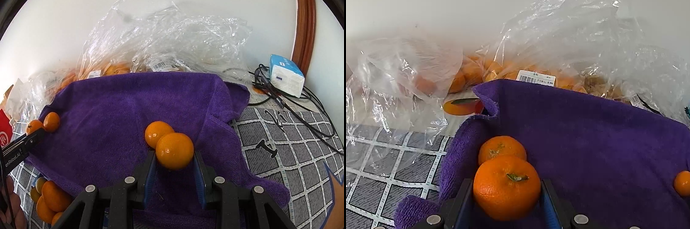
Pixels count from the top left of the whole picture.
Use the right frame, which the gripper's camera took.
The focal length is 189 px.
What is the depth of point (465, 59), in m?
0.289
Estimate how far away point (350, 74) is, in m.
0.195
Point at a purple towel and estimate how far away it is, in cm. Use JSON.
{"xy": [602, 137], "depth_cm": 21.5}
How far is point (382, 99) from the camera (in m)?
0.191
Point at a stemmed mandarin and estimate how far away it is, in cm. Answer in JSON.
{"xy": [507, 192], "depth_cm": 9.8}
